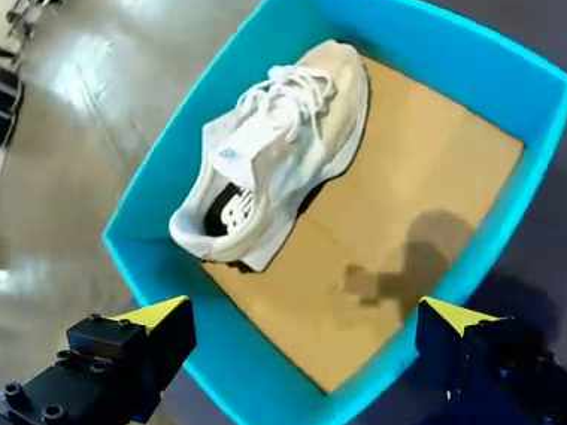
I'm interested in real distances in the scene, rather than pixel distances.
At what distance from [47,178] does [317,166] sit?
3146 mm

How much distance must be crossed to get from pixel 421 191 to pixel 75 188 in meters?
2.513

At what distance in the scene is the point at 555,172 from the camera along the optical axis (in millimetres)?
249

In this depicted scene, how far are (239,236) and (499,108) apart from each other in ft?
0.951

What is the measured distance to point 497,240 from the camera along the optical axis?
0.162m

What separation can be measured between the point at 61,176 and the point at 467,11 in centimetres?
291.7

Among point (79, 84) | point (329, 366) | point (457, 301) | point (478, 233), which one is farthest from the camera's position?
point (79, 84)

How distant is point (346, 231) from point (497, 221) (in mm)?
173

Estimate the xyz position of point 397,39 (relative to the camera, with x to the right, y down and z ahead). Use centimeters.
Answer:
(11.7, -17.8, 27.5)

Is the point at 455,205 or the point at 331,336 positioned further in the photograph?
the point at 331,336

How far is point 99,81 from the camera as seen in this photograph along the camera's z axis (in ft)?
7.352

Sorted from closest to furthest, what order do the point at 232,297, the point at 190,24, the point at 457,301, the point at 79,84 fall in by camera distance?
the point at 457,301 → the point at 232,297 → the point at 190,24 → the point at 79,84

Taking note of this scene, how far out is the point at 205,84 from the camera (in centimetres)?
29.0

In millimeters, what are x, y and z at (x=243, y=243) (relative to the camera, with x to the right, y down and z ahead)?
(-40, 32, 314)

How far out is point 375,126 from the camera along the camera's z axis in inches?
13.48

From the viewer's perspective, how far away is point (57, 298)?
2.029 m

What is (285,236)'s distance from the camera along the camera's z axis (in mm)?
363

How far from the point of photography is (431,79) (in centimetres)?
30.2

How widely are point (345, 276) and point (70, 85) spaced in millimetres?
3480

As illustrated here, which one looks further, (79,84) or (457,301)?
(79,84)

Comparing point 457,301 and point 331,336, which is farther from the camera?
point 331,336

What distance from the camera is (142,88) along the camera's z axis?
1.880m

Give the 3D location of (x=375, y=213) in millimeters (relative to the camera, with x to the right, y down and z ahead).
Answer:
(99, 2, 331)
